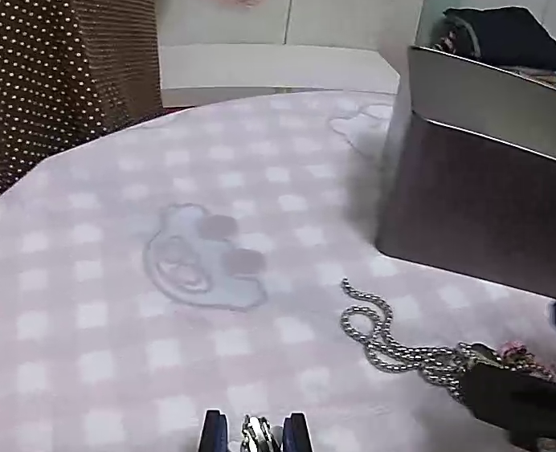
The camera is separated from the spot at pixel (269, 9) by 123.7 cm.
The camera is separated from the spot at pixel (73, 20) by 47.5 cm.
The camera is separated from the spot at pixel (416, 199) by 19.4 cm.
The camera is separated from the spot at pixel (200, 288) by 19.0 cm.
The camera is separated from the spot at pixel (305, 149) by 27.4 cm.
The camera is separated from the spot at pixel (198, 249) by 20.6 cm.
